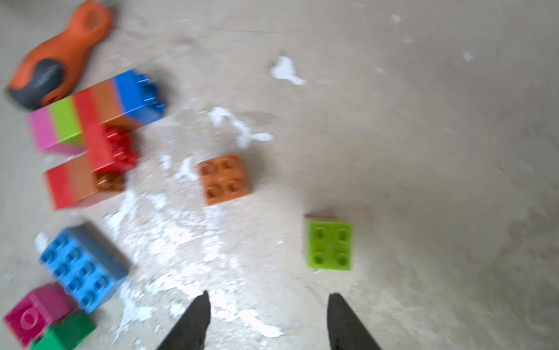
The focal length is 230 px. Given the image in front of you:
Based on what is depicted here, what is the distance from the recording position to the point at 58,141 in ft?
0.585

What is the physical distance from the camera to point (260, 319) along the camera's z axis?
0.669 ft

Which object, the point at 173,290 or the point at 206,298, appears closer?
the point at 206,298

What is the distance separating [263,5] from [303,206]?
0.180 meters

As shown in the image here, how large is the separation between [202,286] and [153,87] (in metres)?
0.172

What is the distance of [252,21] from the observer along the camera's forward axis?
8.61 inches

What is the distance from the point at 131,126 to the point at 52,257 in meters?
0.121

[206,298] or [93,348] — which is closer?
[206,298]

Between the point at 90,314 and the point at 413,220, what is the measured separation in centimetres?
30.2

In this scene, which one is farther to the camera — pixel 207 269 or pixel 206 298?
pixel 207 269

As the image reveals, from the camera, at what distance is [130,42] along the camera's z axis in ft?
0.707

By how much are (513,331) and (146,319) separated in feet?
1.037

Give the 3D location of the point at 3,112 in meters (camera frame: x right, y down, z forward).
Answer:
(-0.271, -0.057, 0.211)

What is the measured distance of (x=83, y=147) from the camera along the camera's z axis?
0.198 m

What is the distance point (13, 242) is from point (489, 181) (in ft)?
1.443

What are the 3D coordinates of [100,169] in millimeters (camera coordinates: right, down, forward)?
(-144, -4, 178)

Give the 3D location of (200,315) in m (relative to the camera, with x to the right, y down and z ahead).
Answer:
(-0.029, 0.047, 0.082)

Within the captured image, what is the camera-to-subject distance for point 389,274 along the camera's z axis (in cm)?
20.8

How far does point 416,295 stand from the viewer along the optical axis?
0.207 meters

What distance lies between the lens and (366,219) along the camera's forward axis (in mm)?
210

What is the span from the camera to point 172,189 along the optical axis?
20.9 cm
